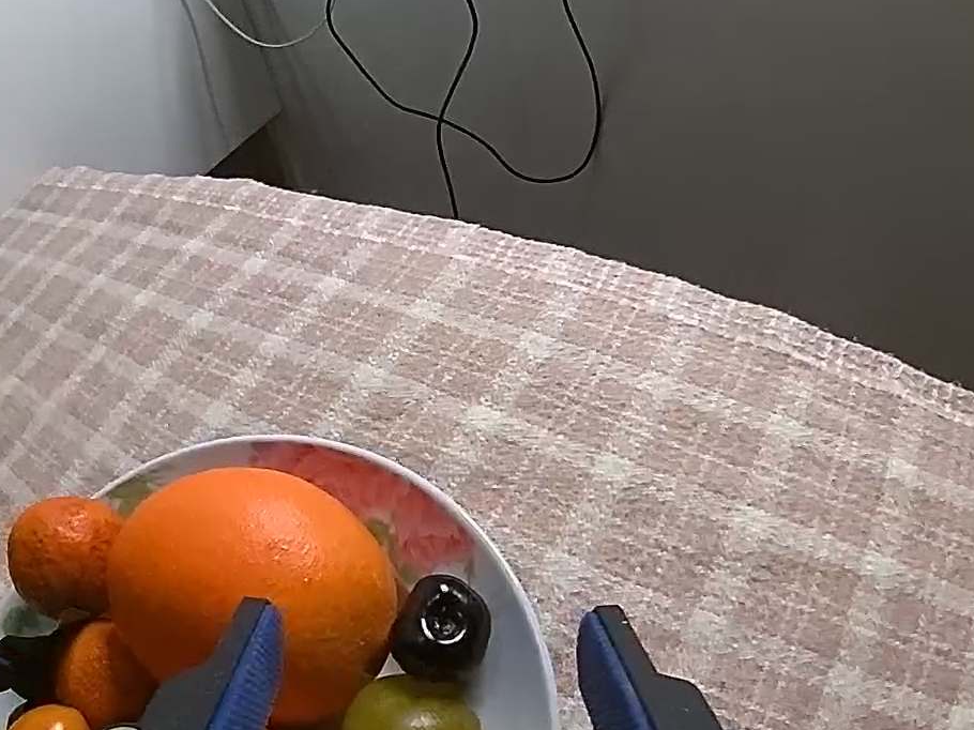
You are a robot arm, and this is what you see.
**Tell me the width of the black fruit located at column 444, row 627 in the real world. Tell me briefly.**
Somewhere near 0.8 inches.

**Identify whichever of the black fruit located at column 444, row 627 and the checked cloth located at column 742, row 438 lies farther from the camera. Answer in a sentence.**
The checked cloth, it's more distant.

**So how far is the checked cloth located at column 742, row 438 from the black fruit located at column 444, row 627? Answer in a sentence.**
That's roughly 4.9 inches.

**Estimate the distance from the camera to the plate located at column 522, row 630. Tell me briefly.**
Close to 6.0 inches.

